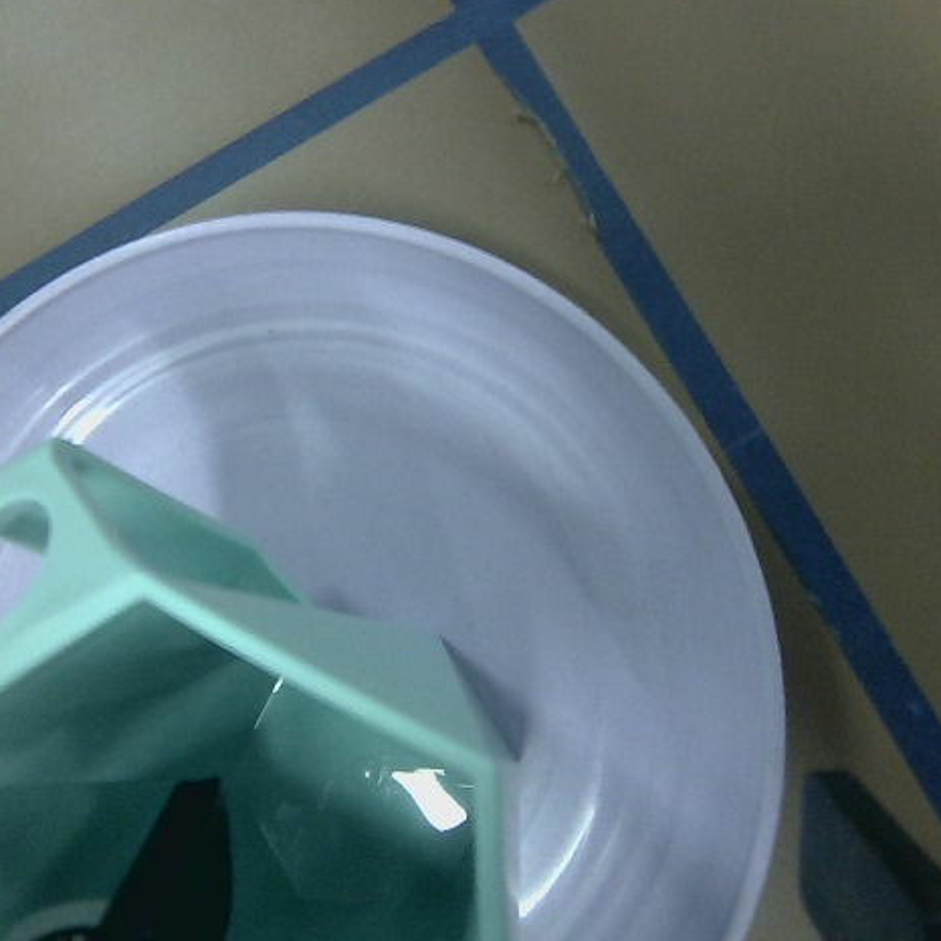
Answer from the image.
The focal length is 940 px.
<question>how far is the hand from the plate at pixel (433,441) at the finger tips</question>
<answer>7.7 cm.</answer>
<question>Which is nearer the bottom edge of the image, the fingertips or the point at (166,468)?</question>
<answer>The fingertips.</answer>
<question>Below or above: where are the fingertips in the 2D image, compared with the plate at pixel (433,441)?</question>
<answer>Below.</answer>
